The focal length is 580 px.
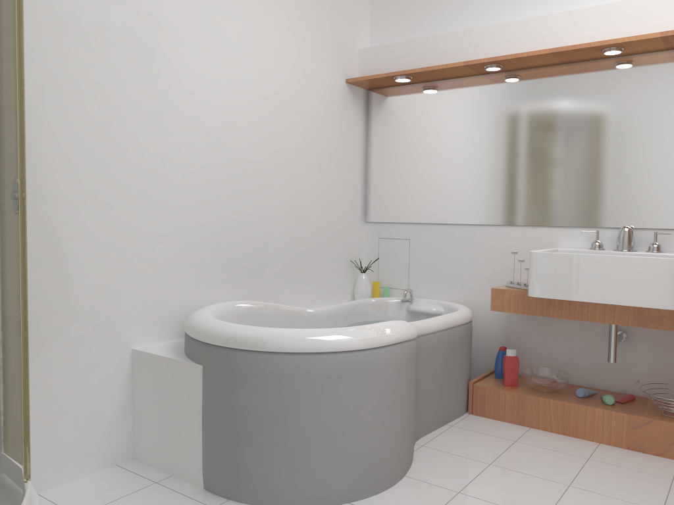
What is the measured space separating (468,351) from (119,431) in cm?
181

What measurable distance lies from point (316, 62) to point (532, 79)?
125 cm

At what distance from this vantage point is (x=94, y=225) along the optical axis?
92.7 inches

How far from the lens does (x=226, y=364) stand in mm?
2176

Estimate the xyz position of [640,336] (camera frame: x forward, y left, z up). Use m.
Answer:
(3.03, -1.57, -0.43)

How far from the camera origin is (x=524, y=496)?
2267 mm

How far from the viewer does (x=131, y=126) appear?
8.10 feet

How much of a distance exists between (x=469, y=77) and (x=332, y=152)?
94cm

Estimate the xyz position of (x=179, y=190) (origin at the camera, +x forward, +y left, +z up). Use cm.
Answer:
(269, 73, 29)

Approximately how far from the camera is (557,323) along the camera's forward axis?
3.27 m

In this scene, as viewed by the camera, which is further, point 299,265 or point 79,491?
point 299,265

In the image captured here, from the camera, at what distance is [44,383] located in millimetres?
2219

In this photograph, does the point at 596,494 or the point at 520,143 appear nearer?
the point at 596,494

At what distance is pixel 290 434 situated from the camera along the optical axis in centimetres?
212

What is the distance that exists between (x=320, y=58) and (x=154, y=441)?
2.31m

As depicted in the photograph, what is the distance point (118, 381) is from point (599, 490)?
6.65 feet

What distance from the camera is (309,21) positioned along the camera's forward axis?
3388 mm

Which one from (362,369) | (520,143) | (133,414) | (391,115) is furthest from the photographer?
(391,115)

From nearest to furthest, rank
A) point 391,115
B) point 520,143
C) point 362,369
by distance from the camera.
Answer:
point 362,369 → point 520,143 → point 391,115

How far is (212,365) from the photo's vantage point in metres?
2.22

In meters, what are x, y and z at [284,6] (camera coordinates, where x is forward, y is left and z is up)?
(3.20, 0.29, 1.35)

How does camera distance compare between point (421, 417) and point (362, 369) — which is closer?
point (362, 369)

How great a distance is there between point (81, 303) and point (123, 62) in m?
1.00
